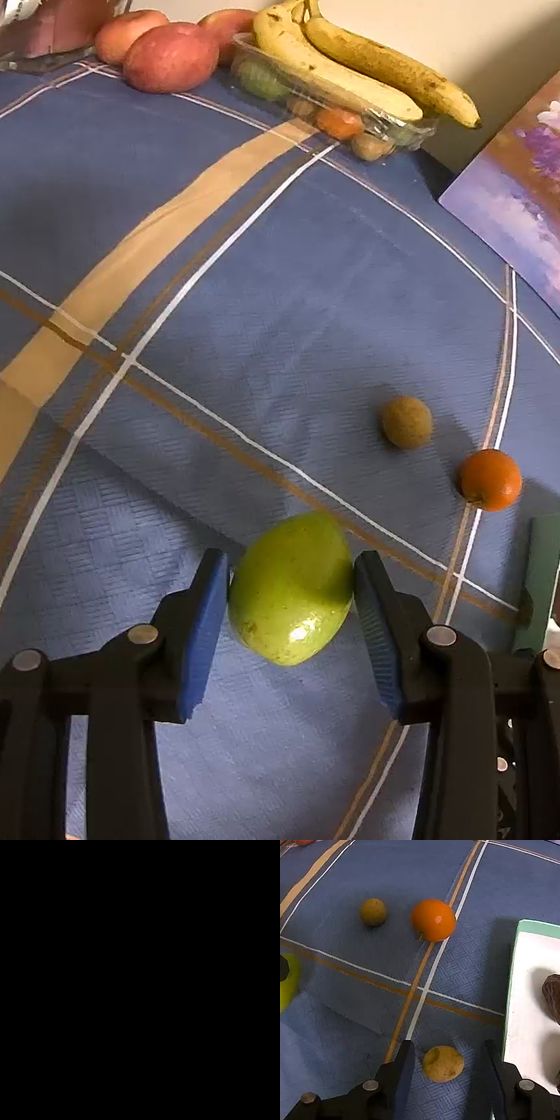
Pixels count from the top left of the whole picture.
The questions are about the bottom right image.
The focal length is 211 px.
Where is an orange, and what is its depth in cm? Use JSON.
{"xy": [434, 919], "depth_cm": 14.9}
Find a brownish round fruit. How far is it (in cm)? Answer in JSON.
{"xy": [373, 911], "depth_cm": 16.9}
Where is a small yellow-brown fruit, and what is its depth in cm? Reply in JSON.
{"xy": [442, 1063], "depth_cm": 12.2}
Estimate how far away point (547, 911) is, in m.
0.180
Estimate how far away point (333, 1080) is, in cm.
13.4
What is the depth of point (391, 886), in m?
0.200
